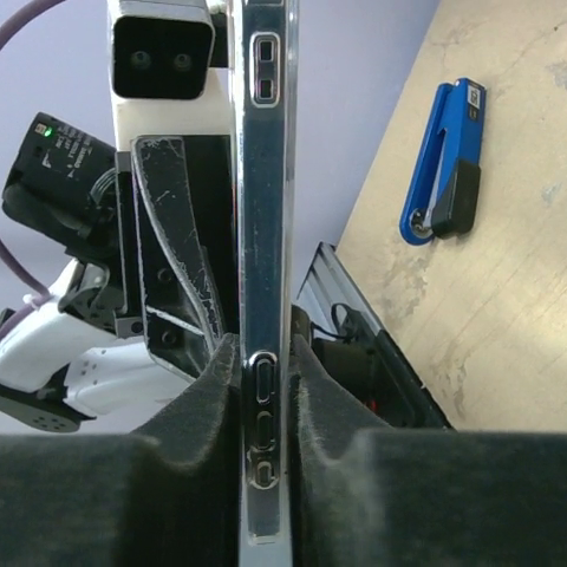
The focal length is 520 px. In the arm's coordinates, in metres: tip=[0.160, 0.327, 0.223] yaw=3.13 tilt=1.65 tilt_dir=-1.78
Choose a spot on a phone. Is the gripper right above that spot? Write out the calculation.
Phone: pixel (253, 62)
Where the gripper would land: right of the picture
Offset right in the picture: about 0.076 m (measured in the arm's xy plane; from this camera angle, the point appears left of the landing spot)
Offset up in the picture: about -0.017 m
Picture right, in the arm's axes = (cos(yaw), sin(yaw)) = (cos(3.13), sin(3.13)) = (-1.000, 0.012)
Picture up, in the arm's axes = (-sin(yaw), cos(yaw)) = (-0.012, -1.000)
Move = offset right * picture right + offset up * picture up = 0.076 * (-1.000, 0.012) + (-0.017) * (-0.012, -1.000) = (-0.076, 0.018) m
Target = tip + move = (0.160, 0.327) + (-0.076, 0.018) = (0.084, 0.345) m
Distance to move = sqrt((-0.076)^2 + 0.018^2) = 0.078 m
Lined up (within 0.02 m)? 0.078 >= 0.02, so no
